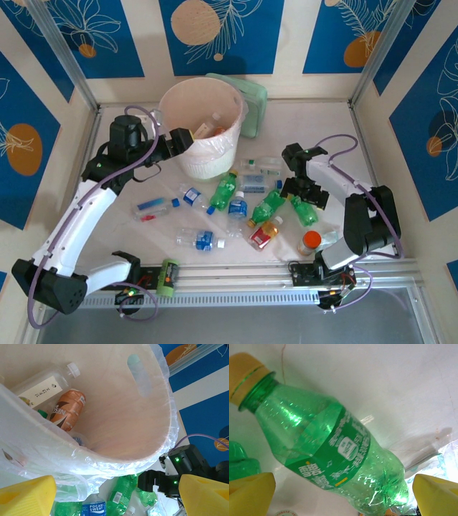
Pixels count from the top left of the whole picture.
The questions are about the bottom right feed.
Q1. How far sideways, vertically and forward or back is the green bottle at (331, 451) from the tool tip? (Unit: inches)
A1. Should be 0.3 inches left, 1.0 inches up and 0.1 inches back.

